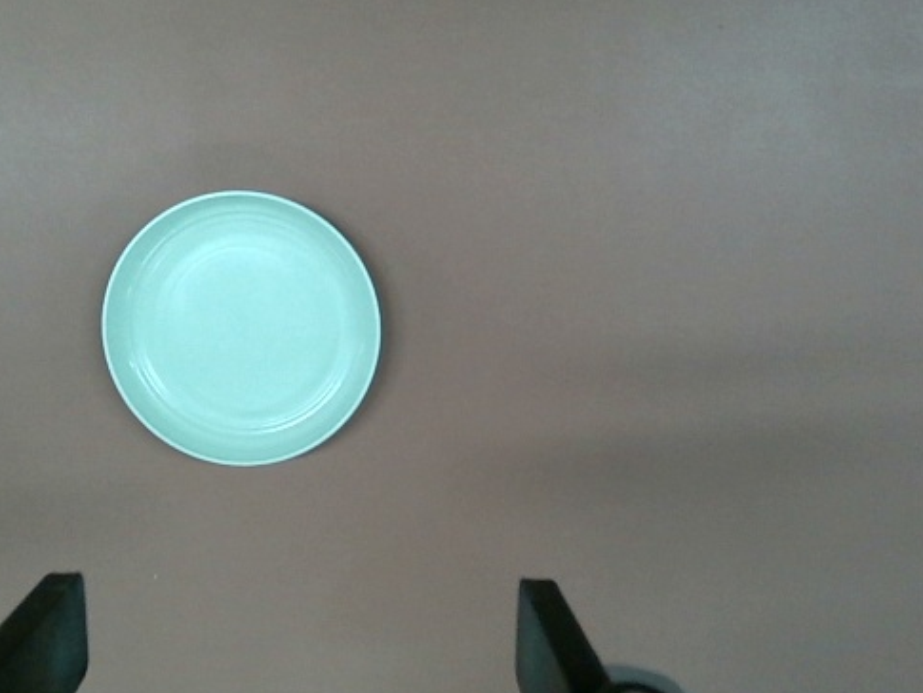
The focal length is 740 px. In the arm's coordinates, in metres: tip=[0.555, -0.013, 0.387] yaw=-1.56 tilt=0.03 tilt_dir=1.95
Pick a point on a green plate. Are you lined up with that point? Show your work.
Green plate: pixel (240, 328)
Where the gripper would land: (350, 343)
Gap right in the picture ≈ -0.081 m
Gap up in the picture ≈ 0.012 m
Picture right, in the arm's axes = (cos(yaw), sin(yaw)) = (cos(-1.56), sin(-1.56)) = (0.011, -1.000)
Picture up, in the arm's axes = (-sin(yaw), cos(yaw)) = (1.000, 0.011)
Move = gap right × picture right + gap up × picture up = -0.081 × (0.011, -1.000) + 0.012 × (1.000, 0.011) = (0.011, 0.081) m
Goal = tip + move = (0.555, -0.013) + (0.011, 0.081) = (0.566, 0.068) m
Distance to move = √(0.011² + 0.081²) = 0.082 m
Lined up (within 0.02 m)? 0.082 ≥ 0.02, so no
